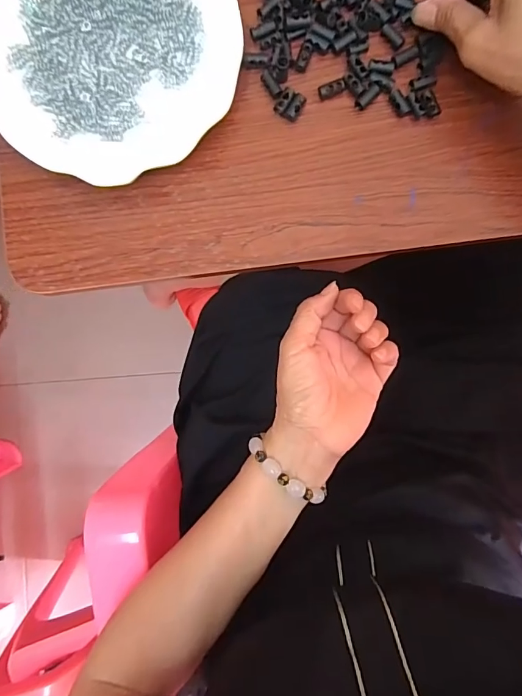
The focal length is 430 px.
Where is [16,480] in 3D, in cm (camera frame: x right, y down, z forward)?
(-46.3, 25.1, 84.1)

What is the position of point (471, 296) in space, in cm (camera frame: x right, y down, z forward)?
(22.8, -5.6, 45.8)

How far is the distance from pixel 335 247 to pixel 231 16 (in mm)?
176

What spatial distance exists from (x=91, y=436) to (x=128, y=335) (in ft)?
0.714

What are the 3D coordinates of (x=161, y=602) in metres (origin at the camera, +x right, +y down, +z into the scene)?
(-0.066, 0.171, 0.300)

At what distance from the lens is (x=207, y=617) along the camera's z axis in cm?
30.2

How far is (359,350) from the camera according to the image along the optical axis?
337 mm

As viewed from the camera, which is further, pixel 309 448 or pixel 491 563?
pixel 491 563

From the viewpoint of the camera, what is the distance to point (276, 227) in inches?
12.40

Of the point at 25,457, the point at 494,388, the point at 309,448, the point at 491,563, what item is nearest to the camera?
the point at 309,448

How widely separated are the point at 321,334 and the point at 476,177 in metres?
0.162

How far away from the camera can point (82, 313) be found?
34.99 inches

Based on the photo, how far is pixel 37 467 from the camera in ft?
2.755

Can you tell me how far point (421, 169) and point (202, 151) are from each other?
6.41 inches

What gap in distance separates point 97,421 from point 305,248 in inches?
28.32

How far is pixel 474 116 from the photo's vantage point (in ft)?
1.007

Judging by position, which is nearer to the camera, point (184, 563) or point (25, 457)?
point (184, 563)

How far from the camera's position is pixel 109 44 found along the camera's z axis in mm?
306

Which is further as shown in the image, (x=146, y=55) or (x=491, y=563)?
(x=491, y=563)

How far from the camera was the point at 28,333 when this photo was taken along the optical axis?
0.858m

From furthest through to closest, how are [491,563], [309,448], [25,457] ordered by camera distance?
[25,457]
[491,563]
[309,448]

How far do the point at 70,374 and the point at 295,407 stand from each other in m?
0.723

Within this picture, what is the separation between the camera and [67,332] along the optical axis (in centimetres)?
88.5
